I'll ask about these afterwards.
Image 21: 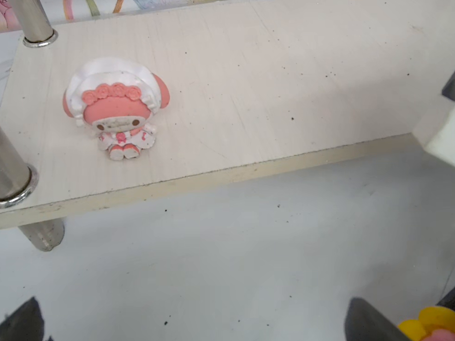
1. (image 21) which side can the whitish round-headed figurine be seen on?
Left.
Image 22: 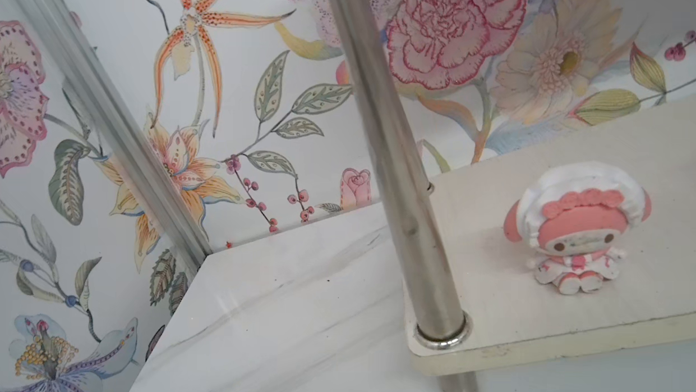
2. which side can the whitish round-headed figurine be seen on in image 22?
Right.
